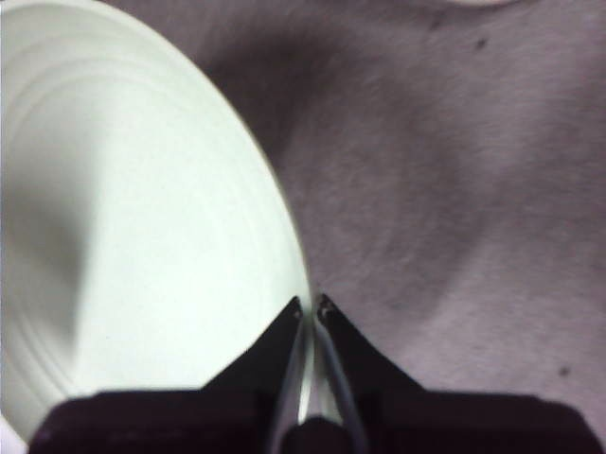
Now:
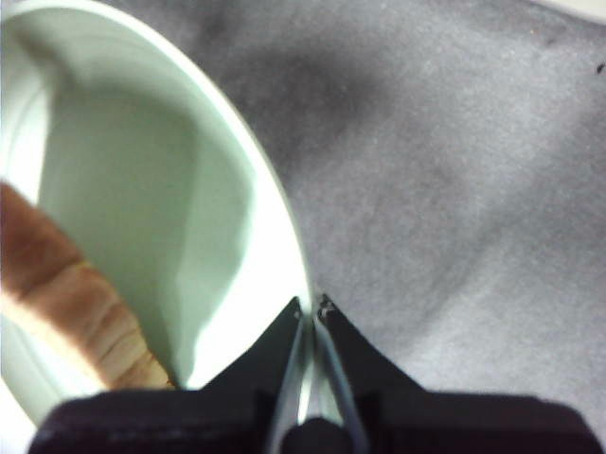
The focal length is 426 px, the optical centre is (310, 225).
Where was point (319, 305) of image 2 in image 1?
on the gripper
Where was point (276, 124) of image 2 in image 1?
hidden
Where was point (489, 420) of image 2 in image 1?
on the gripper
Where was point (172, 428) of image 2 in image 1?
on the gripper
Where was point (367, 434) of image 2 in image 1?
on the gripper
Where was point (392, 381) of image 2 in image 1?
on the gripper
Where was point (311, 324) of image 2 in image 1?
on the gripper
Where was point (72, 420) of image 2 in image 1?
on the gripper
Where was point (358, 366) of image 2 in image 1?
on the gripper
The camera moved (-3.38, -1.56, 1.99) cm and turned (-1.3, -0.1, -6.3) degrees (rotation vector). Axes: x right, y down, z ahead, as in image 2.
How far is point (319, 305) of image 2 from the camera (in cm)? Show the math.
Match in image 1: it moves with the camera, so can't triangulate
Estimated depth ≈ 12.2 cm
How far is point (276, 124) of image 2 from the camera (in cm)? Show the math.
Match in image 1: hidden, so can't triangulate
Estimated depth ≈ 23.6 cm
